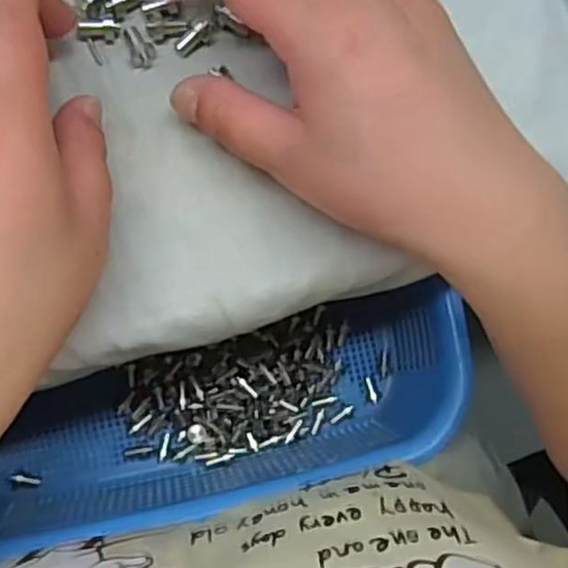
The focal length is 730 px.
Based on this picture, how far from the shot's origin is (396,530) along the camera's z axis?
26.2 centimetres

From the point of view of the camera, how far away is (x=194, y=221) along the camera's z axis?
0.905 feet

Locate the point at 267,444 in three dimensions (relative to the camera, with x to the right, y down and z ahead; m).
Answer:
(-0.010, 0.090, 0.408)

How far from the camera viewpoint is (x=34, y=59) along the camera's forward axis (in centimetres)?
20.7

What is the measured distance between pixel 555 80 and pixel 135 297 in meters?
0.190

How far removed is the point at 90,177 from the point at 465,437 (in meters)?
0.300

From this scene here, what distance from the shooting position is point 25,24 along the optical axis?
0.203 metres

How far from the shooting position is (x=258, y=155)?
0.246 meters

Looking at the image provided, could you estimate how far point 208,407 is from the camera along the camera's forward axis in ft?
1.330

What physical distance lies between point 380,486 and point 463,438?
169 mm

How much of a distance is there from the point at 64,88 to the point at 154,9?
0.150 feet

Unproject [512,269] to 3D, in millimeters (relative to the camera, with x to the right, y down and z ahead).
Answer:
(71, -5, 228)

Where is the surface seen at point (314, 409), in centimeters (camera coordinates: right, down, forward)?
(1.7, 7.2, 42.1)

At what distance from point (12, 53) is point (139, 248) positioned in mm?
89

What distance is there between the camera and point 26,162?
20.1cm

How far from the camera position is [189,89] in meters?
0.254

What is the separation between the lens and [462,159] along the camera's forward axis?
0.220 metres
